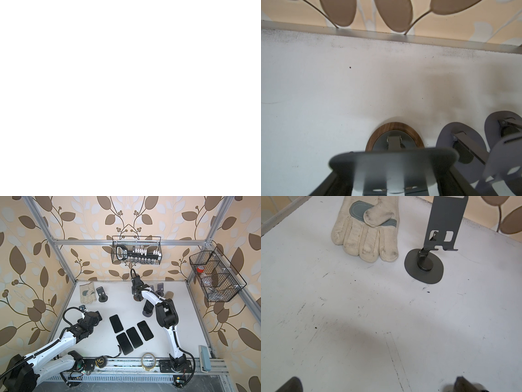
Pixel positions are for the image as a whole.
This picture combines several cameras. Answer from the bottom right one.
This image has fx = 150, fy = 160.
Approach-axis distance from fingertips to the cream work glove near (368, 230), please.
around 277mm
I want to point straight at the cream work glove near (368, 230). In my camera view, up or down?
up
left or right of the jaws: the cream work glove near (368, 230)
left
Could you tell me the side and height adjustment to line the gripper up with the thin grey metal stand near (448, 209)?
right 109mm, up 96mm
